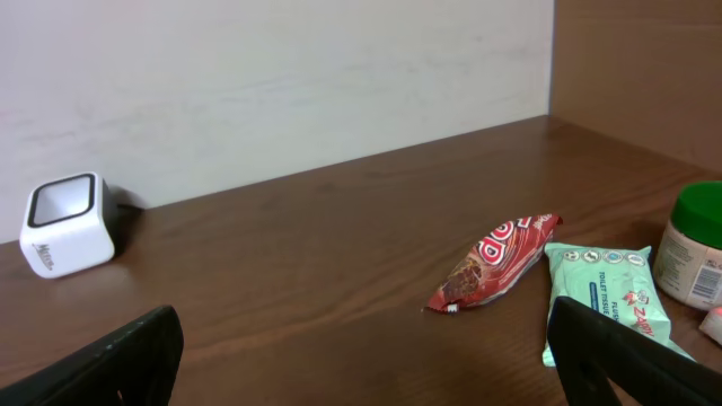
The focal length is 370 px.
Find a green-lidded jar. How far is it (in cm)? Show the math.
Location: (694, 244)
Edges: (687, 185), (687, 305)
Size in the image = 305 - 185 = 120 px
Actual size ≈ 9.4 cm
Depth = focal length * actual size / size in the image = 370 * 9.4 / 120 = 29.0 cm
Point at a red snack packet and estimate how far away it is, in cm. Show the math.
Location: (495, 259)
Edges: (476, 245), (515, 282)
Size in the image = sqrt((515 - 476)^2 + (282 - 245)^2) = 54 px
Actual size ≈ 4.8 cm
Depth = focal length * actual size / size in the image = 370 * 4.8 / 54 = 32.9 cm
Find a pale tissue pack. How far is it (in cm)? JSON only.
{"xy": [605, 299], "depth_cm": 28.1}
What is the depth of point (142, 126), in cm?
52.5
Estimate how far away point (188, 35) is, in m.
0.492
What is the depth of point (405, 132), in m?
0.639
